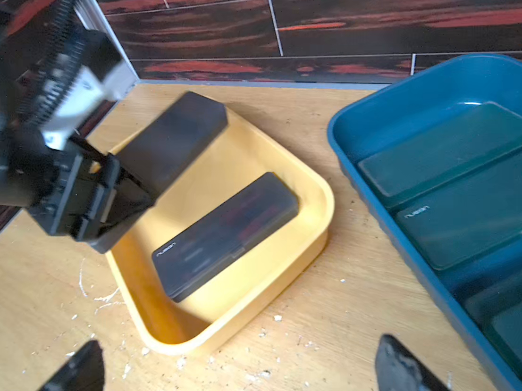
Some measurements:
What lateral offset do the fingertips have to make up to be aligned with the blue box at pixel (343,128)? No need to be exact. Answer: Right: 142 mm
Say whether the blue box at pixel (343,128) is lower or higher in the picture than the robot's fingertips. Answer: Higher
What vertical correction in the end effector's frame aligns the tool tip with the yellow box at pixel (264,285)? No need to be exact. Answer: Down: 142 mm
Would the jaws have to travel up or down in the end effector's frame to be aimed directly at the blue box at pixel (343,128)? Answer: Down
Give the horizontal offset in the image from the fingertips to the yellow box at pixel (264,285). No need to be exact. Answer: Right: 26 mm
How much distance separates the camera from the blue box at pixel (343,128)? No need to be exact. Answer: About 425 mm
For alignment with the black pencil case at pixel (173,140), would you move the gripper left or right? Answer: Left
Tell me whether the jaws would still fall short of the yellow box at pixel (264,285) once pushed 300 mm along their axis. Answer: No
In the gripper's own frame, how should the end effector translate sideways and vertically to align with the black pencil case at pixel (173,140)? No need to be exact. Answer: Left: 69 mm; down: 34 mm
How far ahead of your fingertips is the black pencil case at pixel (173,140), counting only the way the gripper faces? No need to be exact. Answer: About 256 mm
